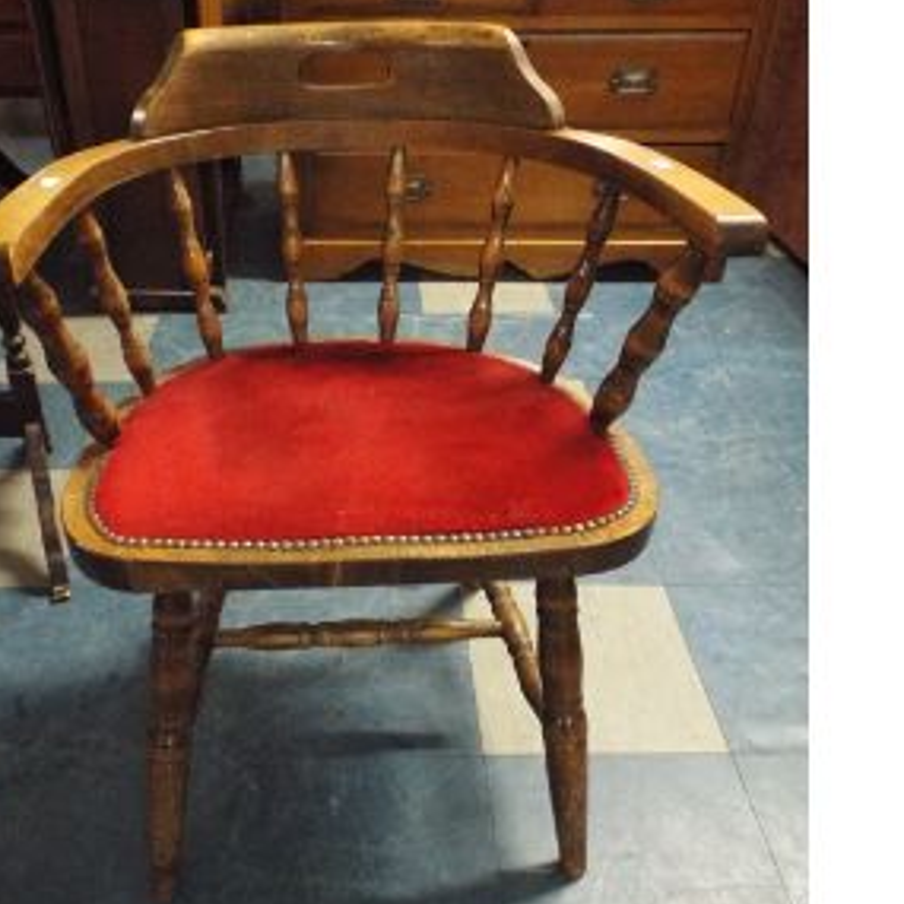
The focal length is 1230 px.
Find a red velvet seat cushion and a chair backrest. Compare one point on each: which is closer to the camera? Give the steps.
Red velvet seat cushion: pixel (353, 452), depth ≈ 98.3 cm
Chair backrest: pixel (347, 115), depth ≈ 111.0 cm
Depths: 98.3 < 111.0
Closer: red velvet seat cushion
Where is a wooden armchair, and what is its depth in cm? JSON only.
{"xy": [353, 404], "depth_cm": 105.2}
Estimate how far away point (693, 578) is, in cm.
150.6
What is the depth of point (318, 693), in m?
1.34
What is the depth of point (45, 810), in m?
1.21
